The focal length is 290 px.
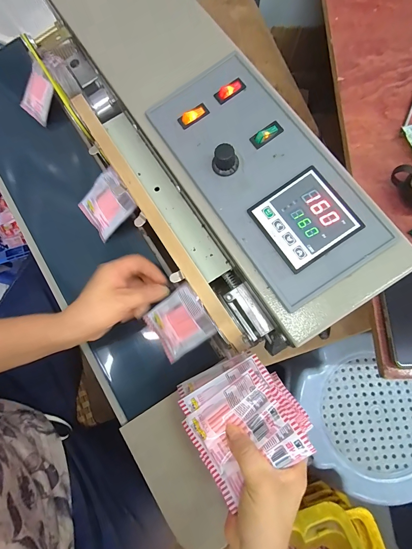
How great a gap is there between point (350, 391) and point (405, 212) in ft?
1.138

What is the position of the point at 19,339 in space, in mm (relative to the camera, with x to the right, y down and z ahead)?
(-185, 64, 287)

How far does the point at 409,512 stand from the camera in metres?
0.844

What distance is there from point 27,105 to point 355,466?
0.832m

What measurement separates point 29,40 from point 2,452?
0.503 meters

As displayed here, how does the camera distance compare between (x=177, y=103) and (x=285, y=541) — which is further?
(x=177, y=103)

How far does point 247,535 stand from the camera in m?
0.239

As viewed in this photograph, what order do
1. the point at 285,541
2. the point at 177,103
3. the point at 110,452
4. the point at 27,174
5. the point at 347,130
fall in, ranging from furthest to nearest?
the point at 27,174, the point at 347,130, the point at 110,452, the point at 177,103, the point at 285,541

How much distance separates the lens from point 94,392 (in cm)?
52.3

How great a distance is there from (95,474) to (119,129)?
461mm

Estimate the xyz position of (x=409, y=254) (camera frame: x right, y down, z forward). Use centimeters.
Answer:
(16.9, -1.6, 24.1)

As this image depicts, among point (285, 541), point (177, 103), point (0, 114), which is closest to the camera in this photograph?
point (285, 541)

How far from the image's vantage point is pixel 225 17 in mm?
729

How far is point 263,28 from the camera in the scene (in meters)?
0.717

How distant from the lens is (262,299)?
25.2 cm

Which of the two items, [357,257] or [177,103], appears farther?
[177,103]

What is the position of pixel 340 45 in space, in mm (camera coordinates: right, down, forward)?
(241, -410, 518)

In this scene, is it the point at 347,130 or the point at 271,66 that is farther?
the point at 271,66

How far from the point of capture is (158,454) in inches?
13.37

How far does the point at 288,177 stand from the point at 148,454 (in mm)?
341

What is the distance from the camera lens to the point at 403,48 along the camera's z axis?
1.696 ft

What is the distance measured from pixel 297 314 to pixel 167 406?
20.6 cm

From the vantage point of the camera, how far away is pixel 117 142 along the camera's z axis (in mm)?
340
